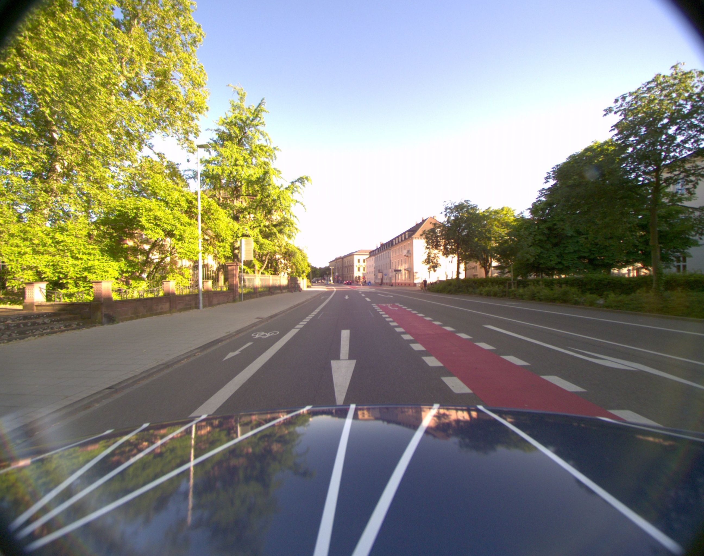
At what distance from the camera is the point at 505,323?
28.6 ft

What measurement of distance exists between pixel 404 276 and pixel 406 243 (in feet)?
26.9

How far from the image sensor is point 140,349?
6021 mm

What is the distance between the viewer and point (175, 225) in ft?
37.9

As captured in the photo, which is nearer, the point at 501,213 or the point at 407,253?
the point at 501,213

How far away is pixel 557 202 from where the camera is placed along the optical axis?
45.8ft

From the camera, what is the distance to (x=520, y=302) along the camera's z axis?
1720 centimetres

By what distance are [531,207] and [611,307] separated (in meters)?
18.2

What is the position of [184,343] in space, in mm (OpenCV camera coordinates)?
(-4512, 1672, 6599)

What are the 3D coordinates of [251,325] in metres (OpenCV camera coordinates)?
(-3.85, 1.67, 9.33)

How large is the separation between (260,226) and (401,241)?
44.9 meters

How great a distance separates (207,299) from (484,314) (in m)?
14.5

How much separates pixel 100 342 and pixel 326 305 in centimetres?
1171

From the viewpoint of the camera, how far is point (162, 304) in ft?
35.1

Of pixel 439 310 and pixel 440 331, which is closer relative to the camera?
pixel 440 331

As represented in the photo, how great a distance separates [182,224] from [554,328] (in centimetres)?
1559

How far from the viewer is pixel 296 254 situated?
3293 centimetres

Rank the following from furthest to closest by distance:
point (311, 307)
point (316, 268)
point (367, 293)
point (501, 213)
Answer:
point (316, 268), point (501, 213), point (367, 293), point (311, 307)

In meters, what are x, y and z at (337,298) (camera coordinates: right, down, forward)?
(-1.49, 1.66, 23.17)

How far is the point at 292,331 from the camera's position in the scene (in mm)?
8412

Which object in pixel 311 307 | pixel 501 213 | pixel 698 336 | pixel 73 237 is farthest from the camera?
pixel 501 213

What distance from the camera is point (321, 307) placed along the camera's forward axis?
16044mm
